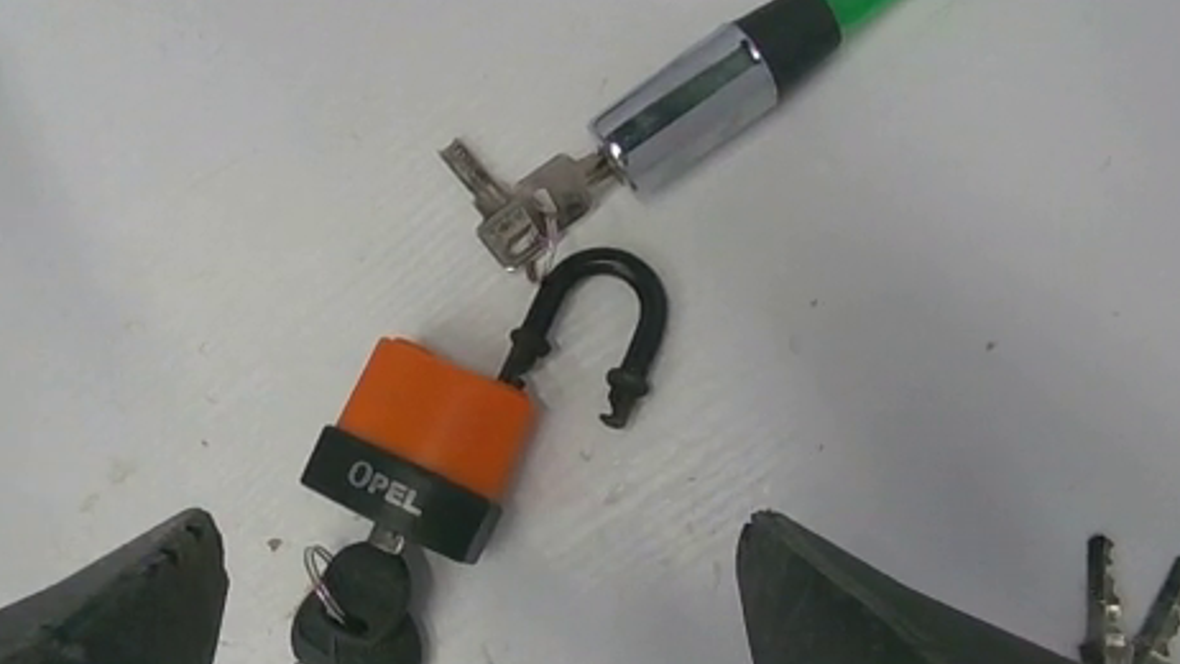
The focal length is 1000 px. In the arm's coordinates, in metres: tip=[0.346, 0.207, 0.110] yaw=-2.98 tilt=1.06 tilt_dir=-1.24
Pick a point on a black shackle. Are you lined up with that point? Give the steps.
Black shackle: at (529, 340)
Where the gripper would land if it went straight down: (599, 548)
Error right in the picture ≈ -0.014 m
Error up in the picture ≈ 0.049 m
Picture right, in the arm's axes = (cos(yaw), sin(yaw)) = (cos(-2.98), sin(-2.98)) = (-0.987, -0.161)
Picture up, in the arm's axes = (-sin(yaw), cos(yaw)) = (0.161, -0.987)
Move = error right × picture right + error up × picture up = -0.014 × (-0.987, -0.161) + 0.049 × (0.161, -0.987) = (0.022, -0.046) m
New position = tip + move = (0.346, 0.207) + (0.022, -0.046) = (0.368, 0.161) m
Distance to move = √(0.022² + (-0.046)²) = 0.051 m
Lined up (within 0.02 m)? 0.051 ≥ 0.02, so no
